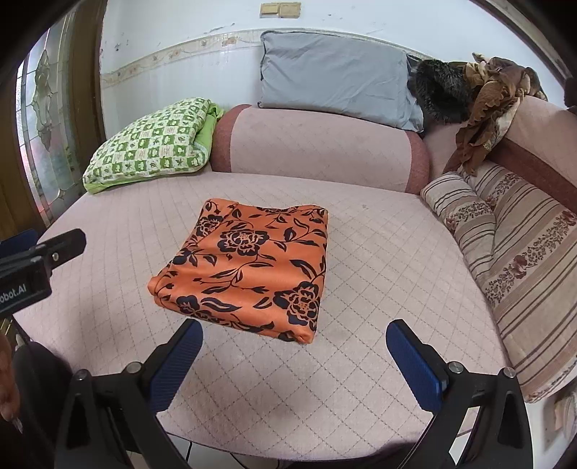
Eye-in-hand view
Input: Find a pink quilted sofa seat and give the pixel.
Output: x=379, y=260
